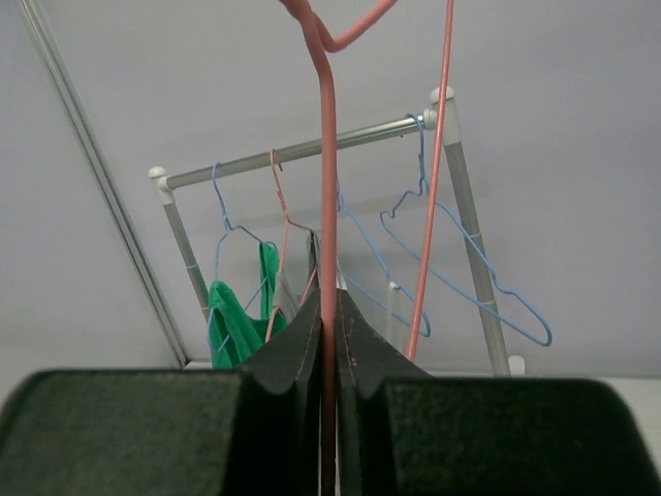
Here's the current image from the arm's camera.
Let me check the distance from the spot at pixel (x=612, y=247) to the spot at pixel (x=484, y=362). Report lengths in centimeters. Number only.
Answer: 31.3
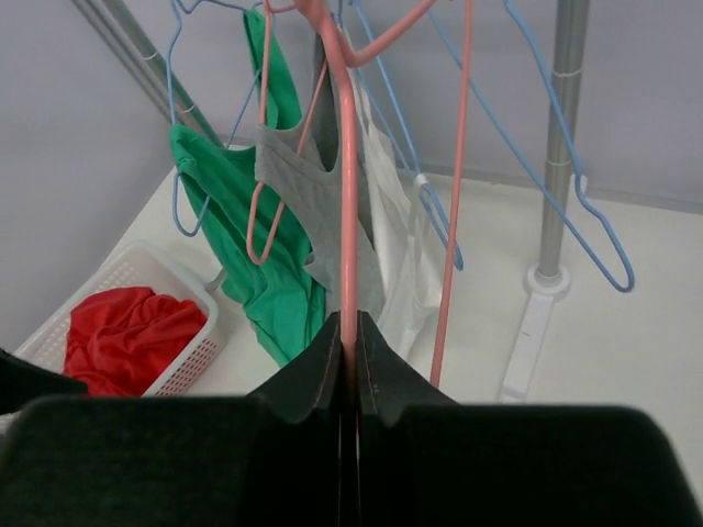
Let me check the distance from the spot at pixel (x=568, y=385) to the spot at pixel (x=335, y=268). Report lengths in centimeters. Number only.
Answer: 32.6
